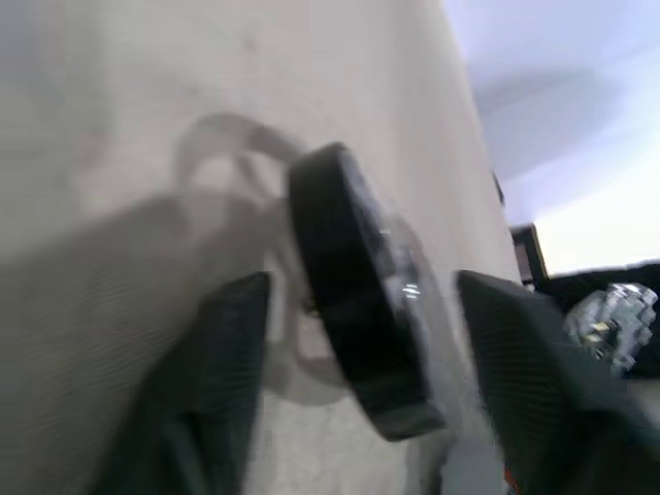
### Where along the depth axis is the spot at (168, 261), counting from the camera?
84 mm

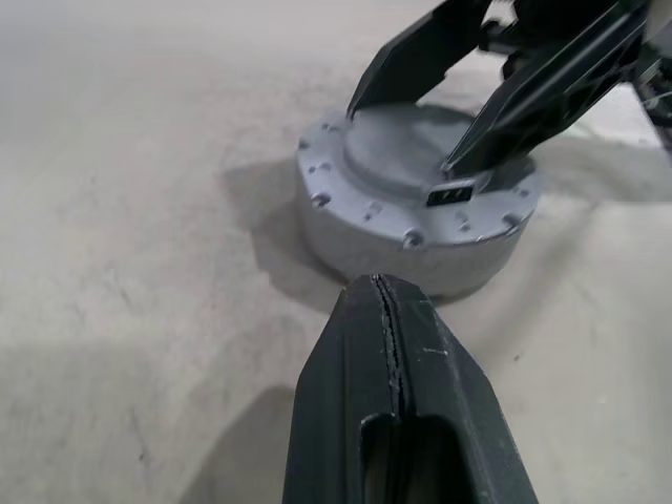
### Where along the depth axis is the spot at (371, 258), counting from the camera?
137 mm

